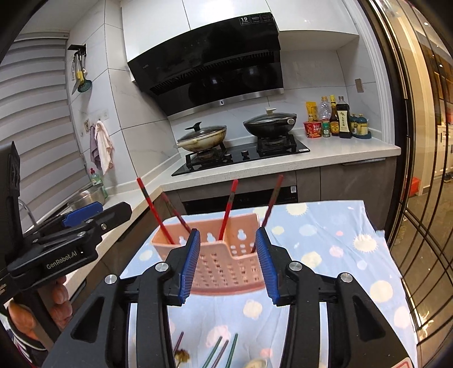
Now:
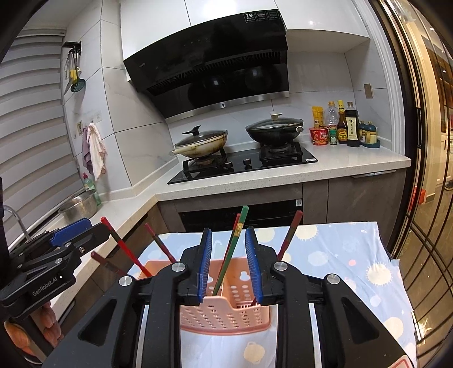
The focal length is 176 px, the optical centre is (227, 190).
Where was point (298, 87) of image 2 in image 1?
[293, 83]
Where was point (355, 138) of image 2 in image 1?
[347, 130]
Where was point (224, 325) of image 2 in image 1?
[226, 283]
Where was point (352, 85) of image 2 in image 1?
[344, 80]
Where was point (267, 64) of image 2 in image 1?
[263, 64]
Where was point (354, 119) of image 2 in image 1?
[345, 112]
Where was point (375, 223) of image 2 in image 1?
[361, 201]
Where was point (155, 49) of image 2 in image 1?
[157, 51]
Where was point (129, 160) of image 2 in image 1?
[135, 154]
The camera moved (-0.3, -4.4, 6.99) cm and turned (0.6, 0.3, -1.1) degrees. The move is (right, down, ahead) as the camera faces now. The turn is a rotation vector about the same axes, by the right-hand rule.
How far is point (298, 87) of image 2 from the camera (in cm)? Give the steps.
Match in image 1: (293, 83)
Lens distortion: too large to triangulate
Depth by eye: about 97.2 cm
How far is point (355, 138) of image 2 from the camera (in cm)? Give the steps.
Match in image 1: (347, 130)
Lens distortion: too large to triangulate
Depth by eye: about 77.9 cm
